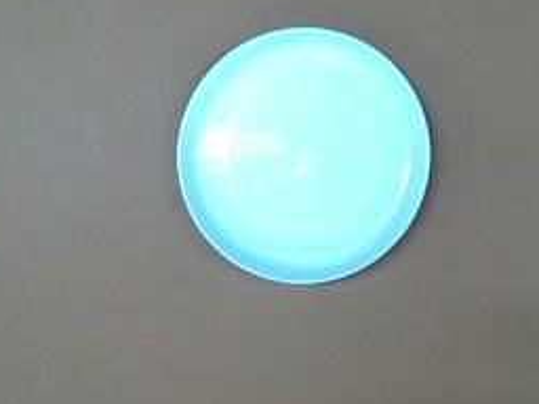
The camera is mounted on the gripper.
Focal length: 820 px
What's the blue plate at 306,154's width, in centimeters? ~18.9 centimeters
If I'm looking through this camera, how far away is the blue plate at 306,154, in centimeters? ~61.0 centimeters
